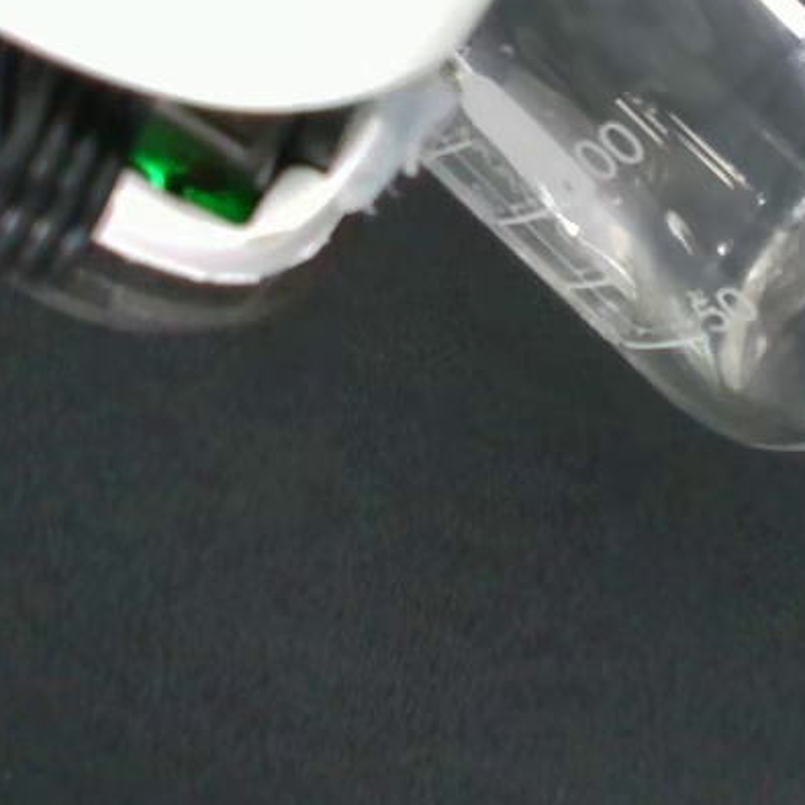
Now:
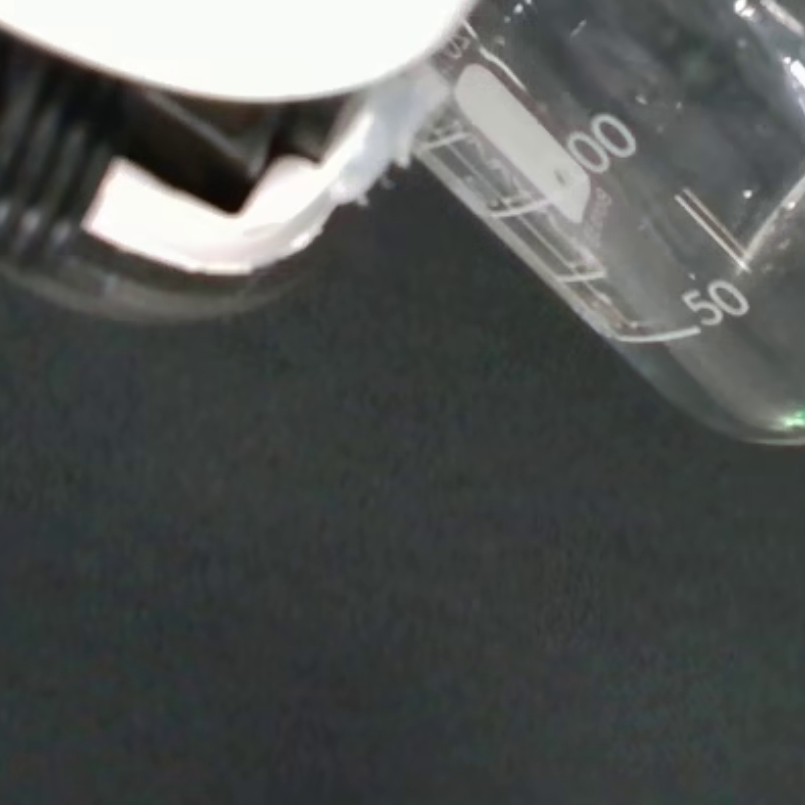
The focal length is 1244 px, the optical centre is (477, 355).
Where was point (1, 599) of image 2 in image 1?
[53, 760]
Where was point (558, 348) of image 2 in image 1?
[644, 496]
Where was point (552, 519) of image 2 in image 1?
[646, 693]
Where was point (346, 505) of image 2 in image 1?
[415, 668]
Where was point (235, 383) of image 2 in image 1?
[299, 528]
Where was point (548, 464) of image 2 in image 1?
[638, 628]
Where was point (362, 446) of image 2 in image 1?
[432, 601]
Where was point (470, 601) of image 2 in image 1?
[556, 787]
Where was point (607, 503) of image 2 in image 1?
[709, 676]
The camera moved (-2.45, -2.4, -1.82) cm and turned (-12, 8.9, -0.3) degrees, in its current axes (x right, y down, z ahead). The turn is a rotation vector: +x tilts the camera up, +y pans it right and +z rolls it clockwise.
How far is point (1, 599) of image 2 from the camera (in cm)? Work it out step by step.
In image 1: (53, 760)
Lens distortion: small
With the camera's turn undone = (53, 760) rotated by (12, -8.9, 0.3) degrees = (-153, 500)
Disparity in x = -153 - 1 = -154 px
Pixels from centre = -153 - 477 = -630 px
Depth = (focal length × move right - pixels from centre × move ahead) / disparity = (1244 × (-2.45) - (-630) × (-1.82)) / (-154) = (-3047.8 - 1146.6) / (-154) = -4194.4 / (-154) = 27.2 cm
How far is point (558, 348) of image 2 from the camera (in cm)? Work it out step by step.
In image 1: (644, 496)
Lens distortion: small
With the camera's turn undone = (644, 496) rotated by (12, -8.9, 0.3) degrees = (449, 234)
Disparity in y = 234 - 348 = -114 px
Pixels from centre = 234 - 355 = -121 px
Depth = (focal length × move down - pixels from centre × move ahead) / disparity = (1244 × (-2.4) - (-121) × (-1.82)) / (-114) = (-2985.6 - 220.22) / (-114) = -3205.82 / (-114) = 28.1 cm
